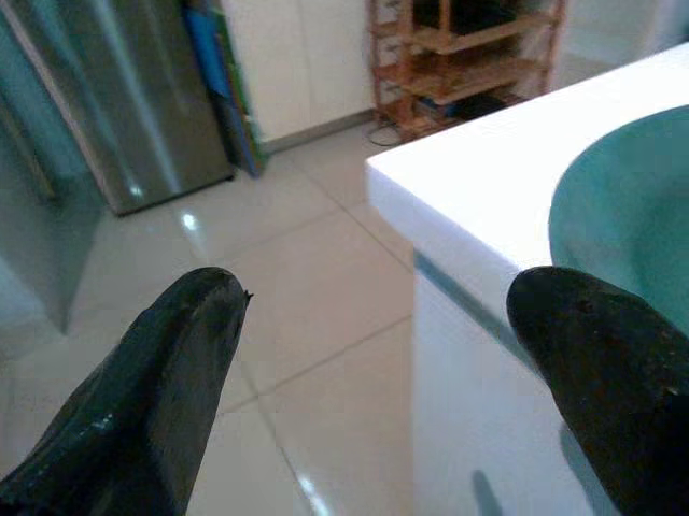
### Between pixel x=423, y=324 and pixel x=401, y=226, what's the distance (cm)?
8.1

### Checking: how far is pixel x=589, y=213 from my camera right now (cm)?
14.6

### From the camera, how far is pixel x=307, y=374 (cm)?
99.8

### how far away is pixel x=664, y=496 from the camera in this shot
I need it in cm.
6.3

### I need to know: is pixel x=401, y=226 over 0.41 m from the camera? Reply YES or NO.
NO

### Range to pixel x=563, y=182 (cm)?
14.7

